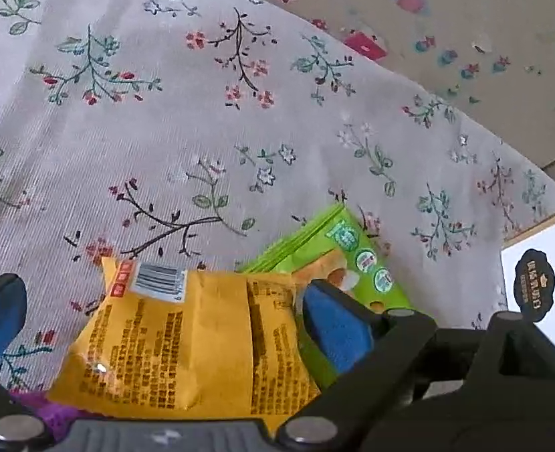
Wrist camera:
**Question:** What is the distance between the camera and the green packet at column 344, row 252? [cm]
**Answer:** Roughly 21.0 cm from the viewpoint.

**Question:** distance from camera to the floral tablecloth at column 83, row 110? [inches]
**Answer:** About 7.3 in.

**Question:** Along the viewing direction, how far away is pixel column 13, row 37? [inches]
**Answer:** Pixel column 13, row 37 sits about 7.1 in away.

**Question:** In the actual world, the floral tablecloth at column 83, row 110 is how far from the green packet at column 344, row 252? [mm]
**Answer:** I get 123 mm.

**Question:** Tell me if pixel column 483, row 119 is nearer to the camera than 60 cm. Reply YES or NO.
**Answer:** YES

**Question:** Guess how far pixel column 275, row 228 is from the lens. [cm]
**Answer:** Pixel column 275, row 228 sits about 21.2 cm away.

